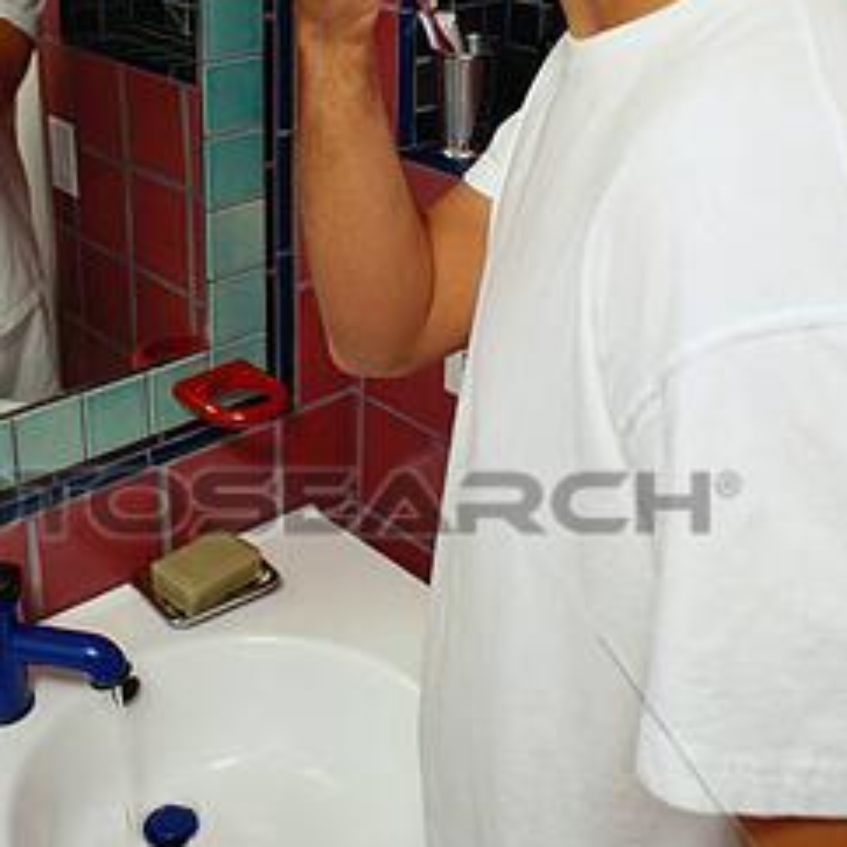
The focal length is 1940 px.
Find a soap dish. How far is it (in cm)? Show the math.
Position in the image: (208, 610)
Edges: (152, 603), (278, 586)
Apparent size = √((278 - 152)² + (603 - 586)²) = 127 px
True size ≈ 9.6 cm
Depth = focal length · true size / apparent size = 1940 · 9.6 / 127 = 146.6 cm
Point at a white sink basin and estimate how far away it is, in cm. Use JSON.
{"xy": [92, 778], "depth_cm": 135.1}
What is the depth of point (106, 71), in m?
1.340
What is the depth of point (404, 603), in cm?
145.8
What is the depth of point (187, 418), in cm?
145.8
